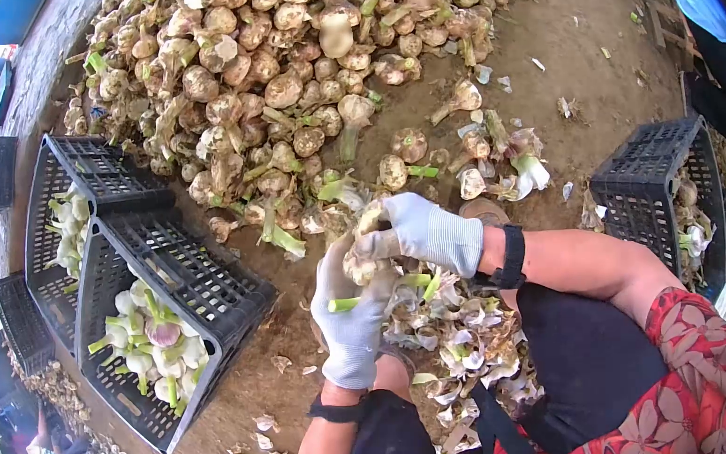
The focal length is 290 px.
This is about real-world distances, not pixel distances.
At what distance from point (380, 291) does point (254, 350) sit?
1.341 feet

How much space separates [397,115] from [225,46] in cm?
29.8

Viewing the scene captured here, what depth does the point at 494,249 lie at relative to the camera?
0.251m

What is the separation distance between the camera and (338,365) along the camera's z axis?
270mm

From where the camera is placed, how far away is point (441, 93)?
46.1cm

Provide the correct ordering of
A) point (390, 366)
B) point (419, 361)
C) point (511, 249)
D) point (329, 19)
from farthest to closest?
point (419, 361) → point (390, 366) → point (329, 19) → point (511, 249)

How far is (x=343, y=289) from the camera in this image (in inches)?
11.96

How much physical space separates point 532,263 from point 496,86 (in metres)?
0.374

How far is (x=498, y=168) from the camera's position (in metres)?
0.469

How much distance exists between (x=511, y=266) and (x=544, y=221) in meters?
0.314

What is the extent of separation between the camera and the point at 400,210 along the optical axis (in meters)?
0.285

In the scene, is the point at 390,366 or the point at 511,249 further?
the point at 390,366

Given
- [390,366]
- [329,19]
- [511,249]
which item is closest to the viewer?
[511,249]

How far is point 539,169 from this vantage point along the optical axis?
16.74 inches

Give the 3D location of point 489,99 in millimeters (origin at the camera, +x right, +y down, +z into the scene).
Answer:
(233, -234, 456)

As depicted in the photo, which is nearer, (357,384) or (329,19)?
(357,384)

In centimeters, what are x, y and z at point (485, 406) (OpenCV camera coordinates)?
(19.2, 27.0, 34.9)

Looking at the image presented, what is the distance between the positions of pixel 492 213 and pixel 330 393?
0.369m

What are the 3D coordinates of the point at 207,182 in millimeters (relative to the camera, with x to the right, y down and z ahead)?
(-248, -74, 413)

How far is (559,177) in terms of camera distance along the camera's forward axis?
464 mm

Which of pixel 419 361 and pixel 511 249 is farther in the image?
pixel 419 361

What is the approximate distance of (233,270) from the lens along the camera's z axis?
19.09 inches

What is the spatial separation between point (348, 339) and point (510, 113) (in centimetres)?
46.9
